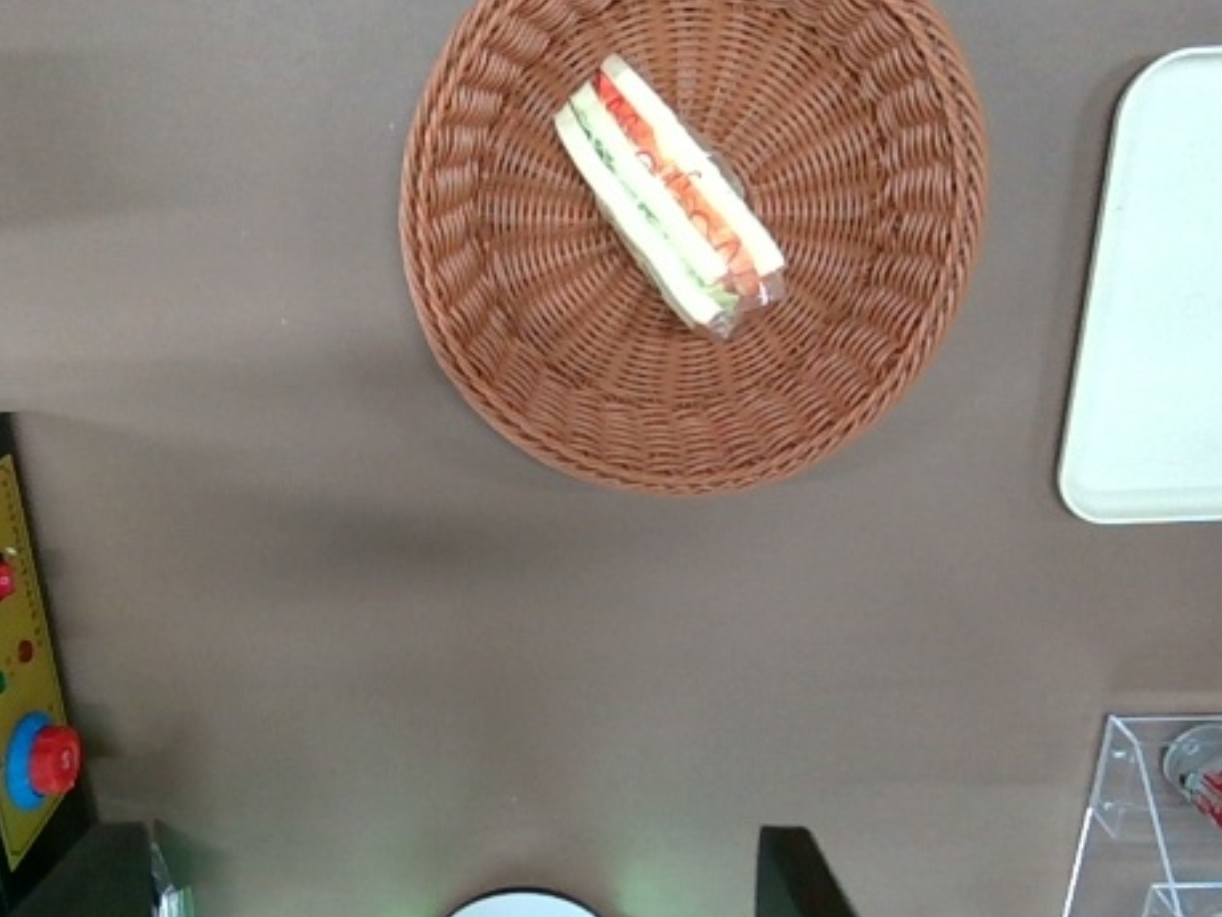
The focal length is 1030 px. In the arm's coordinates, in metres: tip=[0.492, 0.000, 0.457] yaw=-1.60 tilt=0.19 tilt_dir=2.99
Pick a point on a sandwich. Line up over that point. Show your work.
Sandwich: at (670, 195)
Going straight down, the gripper lands at: (528, 329)
Gap right in the picture ≈ 0.069 m
Gap up in the picture ≈ 0.077 m
Picture right, in the arm's axes = (cos(yaw), sin(yaw)) = (cos(-1.60), sin(-1.60)) = (-0.029, -1.000)
Picture up, in the arm's axes = (-sin(yaw), cos(yaw)) = (1.000, -0.029)
Move = gap right × picture right + gap up × picture up = 0.069 × (-0.029, -1.000) + 0.077 × (1.000, -0.029) = (0.075, -0.071) m
New position = tip + move = (0.492, 0.000) + (0.075, -0.071) = (0.567, -0.071) m
Distance to move = √(0.075² + (-0.071)²) = 0.103 m
Lined up before the move (within 0.02 m)? 0.103 ≥ 0.02, so no
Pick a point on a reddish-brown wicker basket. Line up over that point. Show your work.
Reddish-brown wicker basket: at (506, 362)
Going straight down, the gripper lands at: (528, 329)
Gap right in the picture ≈ -0.012 m
Gap up in the picture ≈ -0.015 m
Picture right, in the arm's axes = (cos(yaw), sin(yaw)) = (cos(-1.60), sin(-1.60)) = (-0.029, -1.000)
Picture up, in the arm's axes = (-sin(yaw), cos(yaw)) = (1.000, -0.029)
Move = gap right × picture right + gap up × picture up = -0.012 × (-0.029, -1.000) + (-0.015) × (1.000, -0.029) = (-0.015, 0.012) m
New position = tip + move = (0.492, 0.000) + (-0.015, 0.012) = (0.477, 0.012) m
Distance to move = √((-0.015)² + 0.012²) = 0.019 m
Lined up before the move (within 0.02 m)? 0.019 < 0.02, so yes
